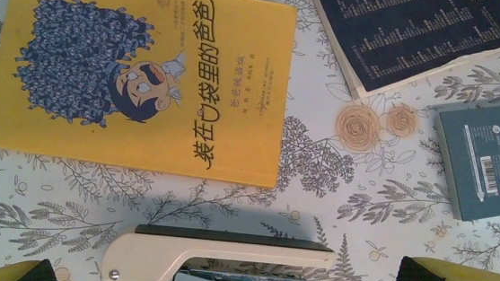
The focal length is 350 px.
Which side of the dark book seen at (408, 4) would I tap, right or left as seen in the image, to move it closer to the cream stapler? right
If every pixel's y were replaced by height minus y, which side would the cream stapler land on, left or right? left
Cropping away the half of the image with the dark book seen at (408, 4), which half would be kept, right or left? left
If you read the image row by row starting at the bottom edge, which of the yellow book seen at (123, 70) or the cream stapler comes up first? the cream stapler
